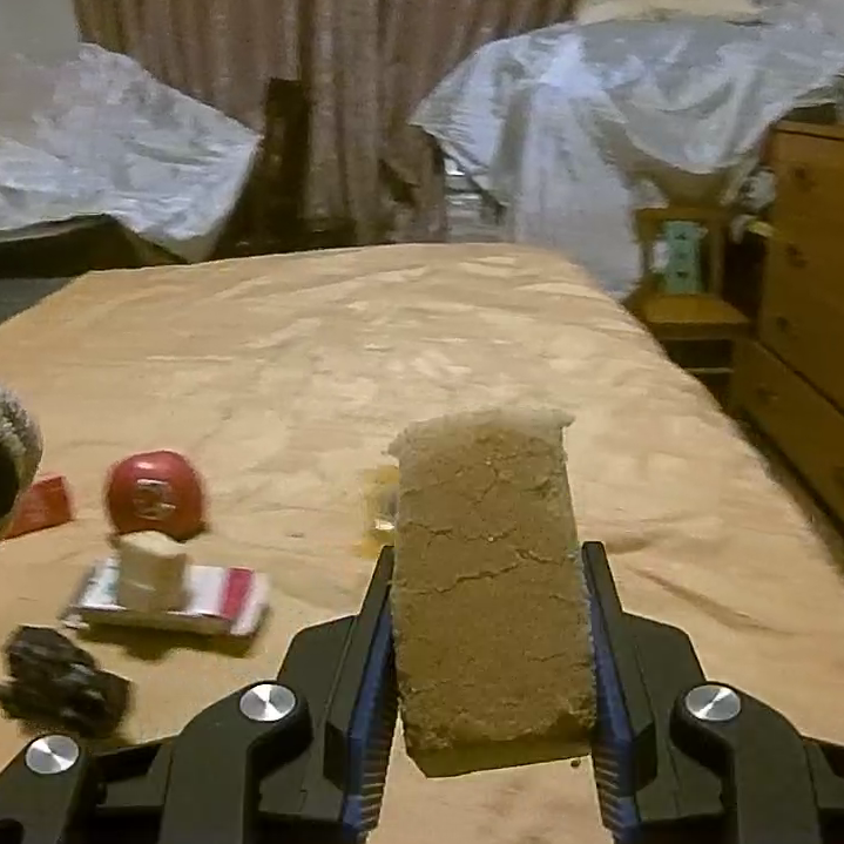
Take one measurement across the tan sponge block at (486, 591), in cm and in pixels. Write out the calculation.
True size ≈ 2.8 cm
Opposite edges: (391, 600), (586, 583)
Size in pixels = √((586 − 391)² + (600 − 583)²) = 196 px
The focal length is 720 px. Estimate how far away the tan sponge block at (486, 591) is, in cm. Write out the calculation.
Distance from the camera = focal length × true size / size in pixels = 720 × 2.8 / 196 = 10.3 cm
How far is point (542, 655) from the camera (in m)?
0.091
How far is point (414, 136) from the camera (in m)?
2.475
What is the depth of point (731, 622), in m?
0.401
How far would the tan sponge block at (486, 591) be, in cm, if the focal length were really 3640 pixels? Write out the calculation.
Distance from the camera = focal length × true size / size in pixels = 3640 × 2.8 / 196 = 52.0 cm
